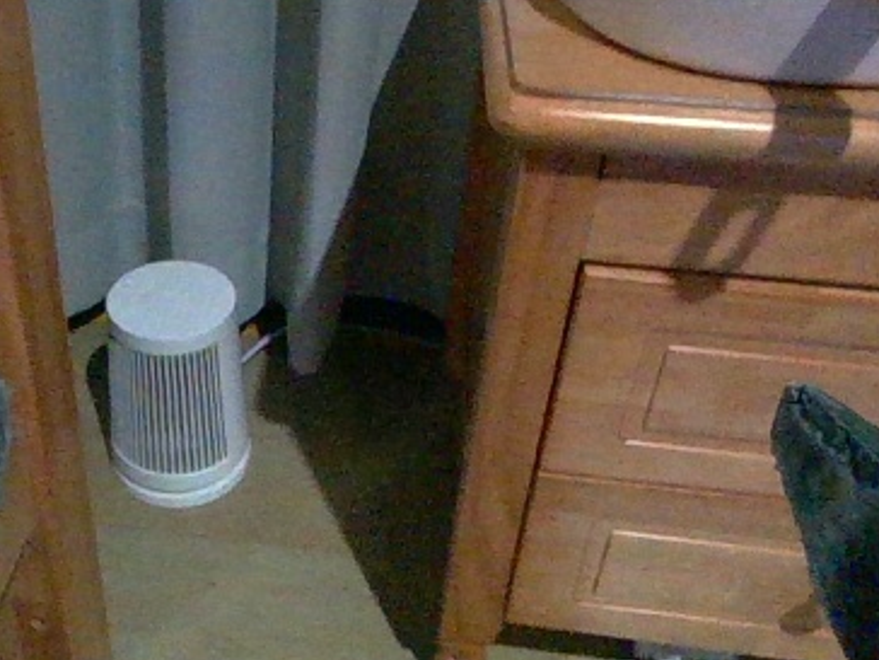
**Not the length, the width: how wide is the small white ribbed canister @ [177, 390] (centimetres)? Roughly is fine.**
11

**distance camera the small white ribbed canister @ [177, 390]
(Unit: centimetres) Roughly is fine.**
79

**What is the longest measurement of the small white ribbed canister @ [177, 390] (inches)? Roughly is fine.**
8

